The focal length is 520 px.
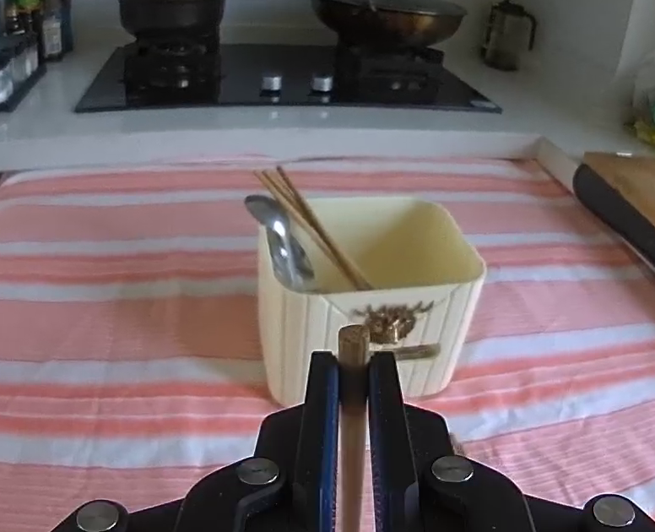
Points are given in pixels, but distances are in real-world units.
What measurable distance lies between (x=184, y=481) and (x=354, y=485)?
0.886ft

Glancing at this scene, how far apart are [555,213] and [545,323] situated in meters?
0.279

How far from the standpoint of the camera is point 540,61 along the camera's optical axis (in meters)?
1.147

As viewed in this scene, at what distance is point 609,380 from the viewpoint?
1.508 ft

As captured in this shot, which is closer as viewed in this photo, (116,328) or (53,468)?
(53,468)

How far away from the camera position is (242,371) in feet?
1.455

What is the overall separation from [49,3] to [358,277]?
998 mm

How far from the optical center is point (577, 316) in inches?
21.18

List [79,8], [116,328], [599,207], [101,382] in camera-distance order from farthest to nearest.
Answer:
[79,8]
[599,207]
[116,328]
[101,382]

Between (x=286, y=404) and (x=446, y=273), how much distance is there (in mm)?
174

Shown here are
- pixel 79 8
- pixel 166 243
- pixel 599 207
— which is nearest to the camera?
pixel 166 243

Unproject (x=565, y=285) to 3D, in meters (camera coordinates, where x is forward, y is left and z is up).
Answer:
(0.582, -0.286, -0.027)

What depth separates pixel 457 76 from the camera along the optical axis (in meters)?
1.083

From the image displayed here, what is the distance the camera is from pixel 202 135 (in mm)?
722

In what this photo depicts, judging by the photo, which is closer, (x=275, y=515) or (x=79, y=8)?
(x=275, y=515)

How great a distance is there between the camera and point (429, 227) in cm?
46.3

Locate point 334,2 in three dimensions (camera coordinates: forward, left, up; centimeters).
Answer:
(87.6, -1.0, 48.5)

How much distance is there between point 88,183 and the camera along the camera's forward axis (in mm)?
676

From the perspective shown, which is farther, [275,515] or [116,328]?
[116,328]

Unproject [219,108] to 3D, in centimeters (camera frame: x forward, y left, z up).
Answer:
(79.9, 17.6, 25.1)

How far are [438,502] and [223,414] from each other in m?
0.358

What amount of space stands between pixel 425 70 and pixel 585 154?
0.385m

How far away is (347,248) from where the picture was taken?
471 mm
